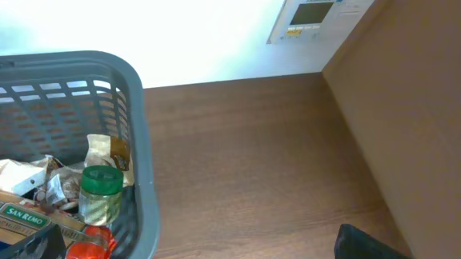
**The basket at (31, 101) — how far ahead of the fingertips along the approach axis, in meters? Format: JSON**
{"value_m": 0.310}

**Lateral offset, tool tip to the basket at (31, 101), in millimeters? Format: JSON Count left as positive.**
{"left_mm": 263}

